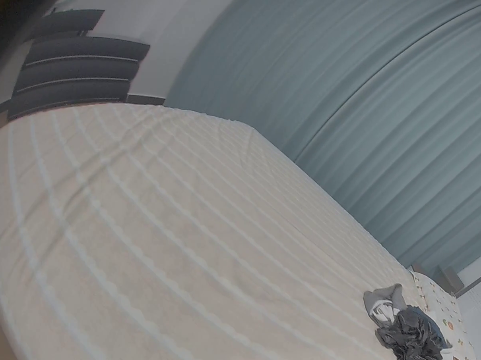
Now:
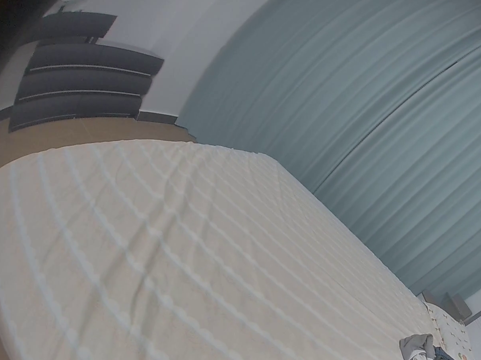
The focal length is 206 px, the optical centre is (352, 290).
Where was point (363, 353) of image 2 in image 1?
[304, 288]
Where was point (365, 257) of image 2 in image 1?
[340, 217]
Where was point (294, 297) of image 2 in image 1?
[227, 222]
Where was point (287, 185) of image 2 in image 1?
[259, 146]
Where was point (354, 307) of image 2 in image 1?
[306, 247]
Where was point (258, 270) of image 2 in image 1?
[193, 195]
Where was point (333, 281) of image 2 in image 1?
[286, 222]
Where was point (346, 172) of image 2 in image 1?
[327, 138]
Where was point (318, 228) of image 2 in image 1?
[284, 181]
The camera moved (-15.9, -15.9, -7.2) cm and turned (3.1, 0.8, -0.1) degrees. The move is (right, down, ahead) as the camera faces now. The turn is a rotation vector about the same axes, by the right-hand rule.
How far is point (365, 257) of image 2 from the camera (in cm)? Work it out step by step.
Same point in image 1: (340, 217)
Lens distortion: small
Corrected for the turn = (340, 217) rotated by (-3.1, -0.8, 0.1) degrees = (337, 229)
Parallax in x = 337 − 365 = -28 px
Pixels from centre = 337 − 352 = -15 px
Depth = (focal length × move right − pixels from centre × move ahead) / parallax = (206 × (-15.9) − (-15) × (-7.2)) / (-28) = (-3275.4 − 108) / (-28) = -3383.4 / (-28) = 120.8 cm
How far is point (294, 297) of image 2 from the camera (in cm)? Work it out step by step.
Same point in image 1: (227, 222)
Lens distortion: too large to triangulate
Depth ≈ 50.7 cm
